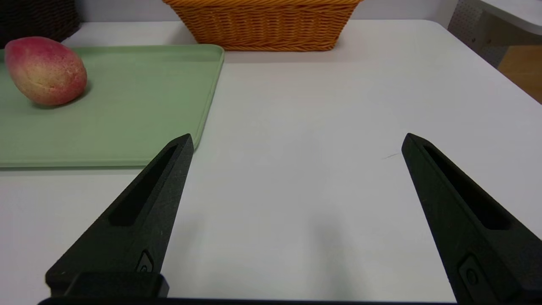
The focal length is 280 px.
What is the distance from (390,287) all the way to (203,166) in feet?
0.589

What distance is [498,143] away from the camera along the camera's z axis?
0.278 m

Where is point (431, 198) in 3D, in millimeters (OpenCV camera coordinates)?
(54, 15, 93)

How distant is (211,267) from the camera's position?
18.7 centimetres

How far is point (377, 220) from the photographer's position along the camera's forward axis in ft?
0.698

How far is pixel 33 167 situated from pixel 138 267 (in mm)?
269

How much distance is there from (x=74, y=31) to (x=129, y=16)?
106mm

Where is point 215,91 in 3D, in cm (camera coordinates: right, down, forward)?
(-7.5, -8.3, 36.0)

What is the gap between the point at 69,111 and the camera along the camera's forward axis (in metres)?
0.324

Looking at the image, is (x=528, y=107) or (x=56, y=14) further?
(x=56, y=14)

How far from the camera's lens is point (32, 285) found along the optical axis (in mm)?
179

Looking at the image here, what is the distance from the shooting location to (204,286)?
17.8 centimetres

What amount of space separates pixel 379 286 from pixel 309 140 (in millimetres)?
150

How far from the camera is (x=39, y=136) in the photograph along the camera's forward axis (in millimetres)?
290

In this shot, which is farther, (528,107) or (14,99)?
(14,99)

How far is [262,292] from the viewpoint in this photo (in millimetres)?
175

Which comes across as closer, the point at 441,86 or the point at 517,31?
the point at 441,86

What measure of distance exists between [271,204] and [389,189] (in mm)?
102

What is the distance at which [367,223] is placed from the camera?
21.1 cm

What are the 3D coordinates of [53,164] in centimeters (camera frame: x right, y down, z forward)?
(-20.4, 1.0, 25.3)

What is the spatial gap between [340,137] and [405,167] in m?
0.069

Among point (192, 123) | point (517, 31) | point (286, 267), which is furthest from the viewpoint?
point (517, 31)

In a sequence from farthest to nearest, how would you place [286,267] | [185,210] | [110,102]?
[110,102] > [185,210] > [286,267]
